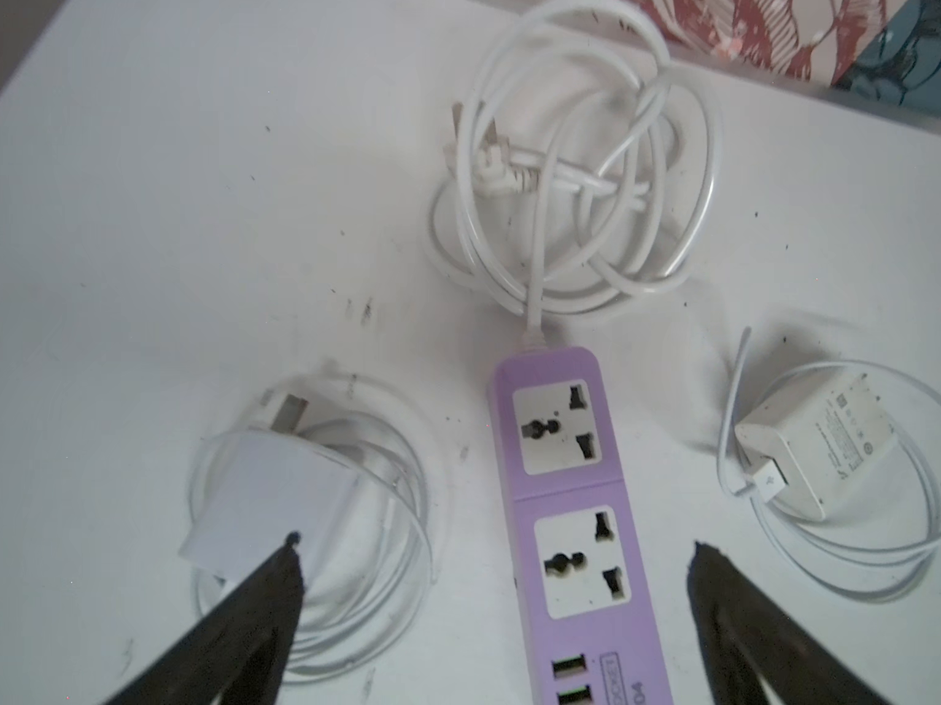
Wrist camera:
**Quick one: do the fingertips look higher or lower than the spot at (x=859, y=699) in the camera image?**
higher

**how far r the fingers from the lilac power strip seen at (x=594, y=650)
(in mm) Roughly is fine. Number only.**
102

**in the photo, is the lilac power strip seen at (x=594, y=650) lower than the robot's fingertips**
yes

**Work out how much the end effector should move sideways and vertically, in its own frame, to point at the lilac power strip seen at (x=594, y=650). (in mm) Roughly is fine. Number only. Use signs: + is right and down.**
41, 88

